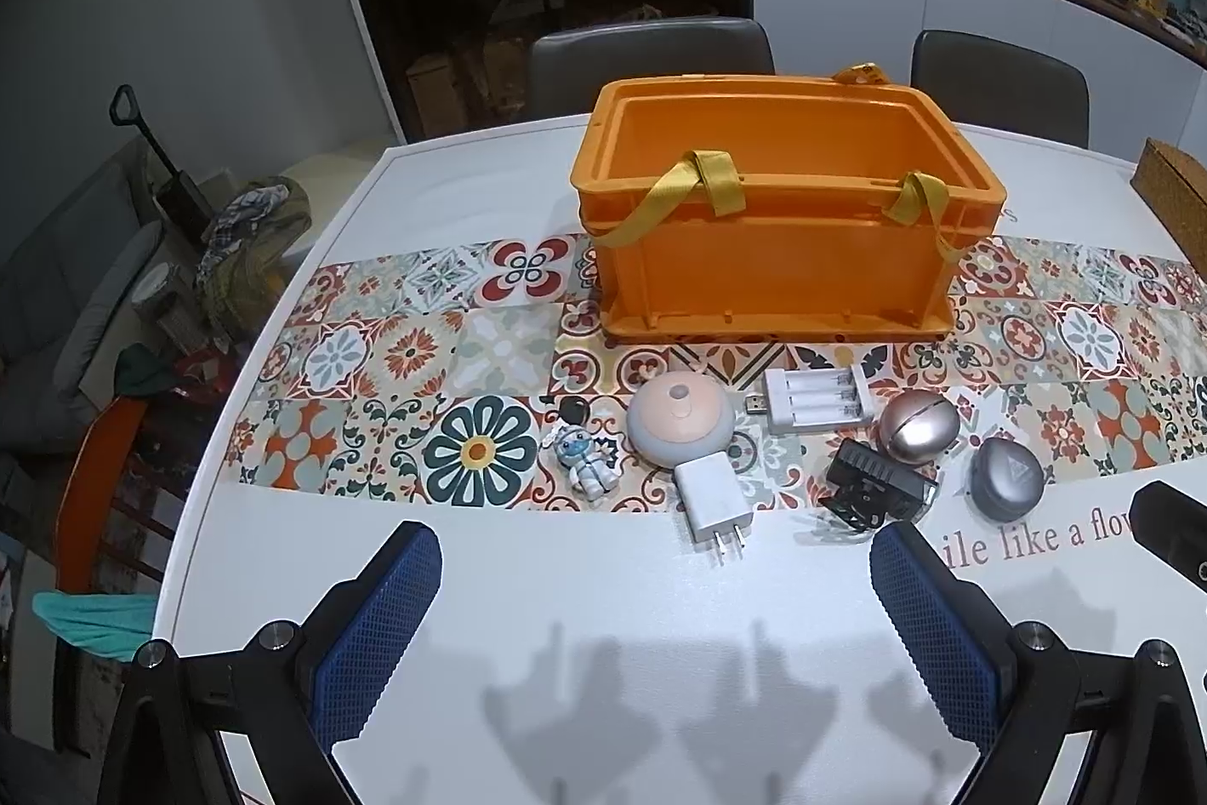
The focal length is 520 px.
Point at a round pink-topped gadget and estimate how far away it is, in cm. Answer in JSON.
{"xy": [683, 415], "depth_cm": 33.4}
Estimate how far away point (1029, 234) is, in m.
0.477
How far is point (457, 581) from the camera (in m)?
0.308
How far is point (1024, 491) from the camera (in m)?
0.282
